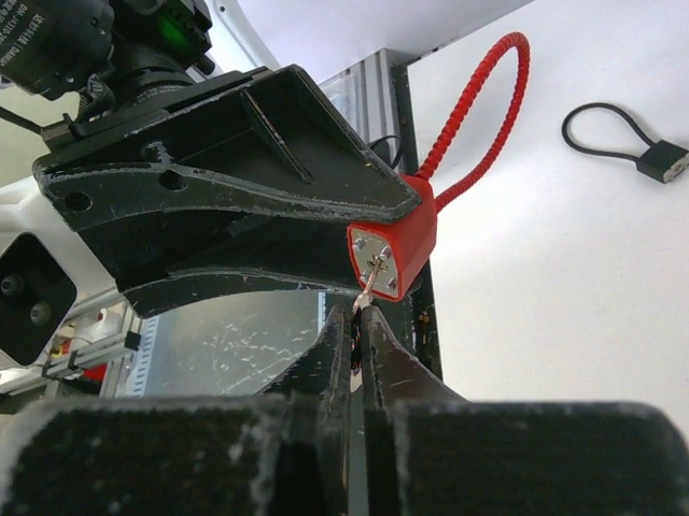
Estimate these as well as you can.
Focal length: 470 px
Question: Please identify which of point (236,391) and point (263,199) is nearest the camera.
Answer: point (263,199)

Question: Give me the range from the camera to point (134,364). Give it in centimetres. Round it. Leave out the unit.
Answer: 78

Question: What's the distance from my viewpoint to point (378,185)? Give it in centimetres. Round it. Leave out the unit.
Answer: 15

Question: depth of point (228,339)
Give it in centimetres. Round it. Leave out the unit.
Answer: 67

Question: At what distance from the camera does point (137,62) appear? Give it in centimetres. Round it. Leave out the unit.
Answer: 23

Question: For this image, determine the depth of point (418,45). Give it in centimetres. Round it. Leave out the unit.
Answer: 77

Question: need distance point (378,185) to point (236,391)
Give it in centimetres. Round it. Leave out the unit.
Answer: 53

